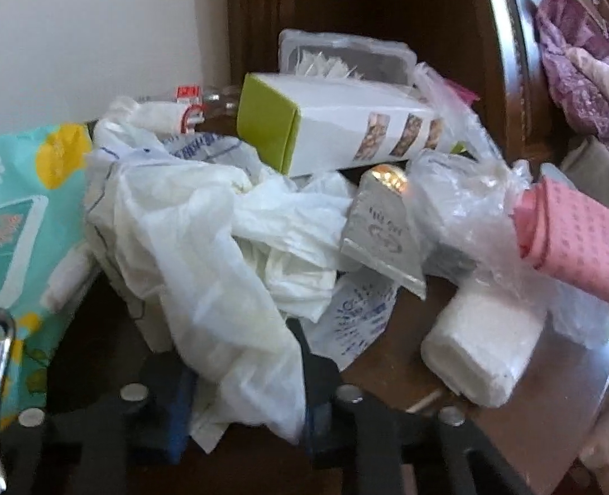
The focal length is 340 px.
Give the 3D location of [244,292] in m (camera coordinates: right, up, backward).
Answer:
(-0.016, -0.012, -0.089)

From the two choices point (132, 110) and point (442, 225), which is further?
point (132, 110)

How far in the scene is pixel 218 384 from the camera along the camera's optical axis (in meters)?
0.085

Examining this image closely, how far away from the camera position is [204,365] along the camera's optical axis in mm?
86

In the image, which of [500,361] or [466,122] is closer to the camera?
[500,361]

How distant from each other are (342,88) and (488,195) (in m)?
0.107

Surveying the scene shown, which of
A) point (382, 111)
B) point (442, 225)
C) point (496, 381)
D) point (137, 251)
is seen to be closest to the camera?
point (137, 251)

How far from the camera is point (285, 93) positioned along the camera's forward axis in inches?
6.32

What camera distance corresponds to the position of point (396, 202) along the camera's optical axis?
0.169 meters

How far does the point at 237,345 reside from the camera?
0.276 ft

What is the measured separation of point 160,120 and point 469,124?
0.712 feet

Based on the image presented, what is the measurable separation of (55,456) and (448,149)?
261mm

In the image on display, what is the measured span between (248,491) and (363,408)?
0.056m

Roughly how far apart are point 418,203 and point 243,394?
0.421ft

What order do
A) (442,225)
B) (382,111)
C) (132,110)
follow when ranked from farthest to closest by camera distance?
(132,110)
(382,111)
(442,225)

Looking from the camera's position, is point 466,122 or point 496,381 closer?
point 496,381

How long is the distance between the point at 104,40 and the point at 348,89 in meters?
0.222

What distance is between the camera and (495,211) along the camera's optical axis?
0.554ft

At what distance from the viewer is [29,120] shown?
229mm

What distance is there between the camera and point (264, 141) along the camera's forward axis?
0.172 meters

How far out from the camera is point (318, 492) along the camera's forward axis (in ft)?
0.315

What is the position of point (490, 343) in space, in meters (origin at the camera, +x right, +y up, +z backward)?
(0.078, -0.038, -0.122)

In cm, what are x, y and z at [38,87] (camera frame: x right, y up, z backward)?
(-23.5, 14.9, -21.6)
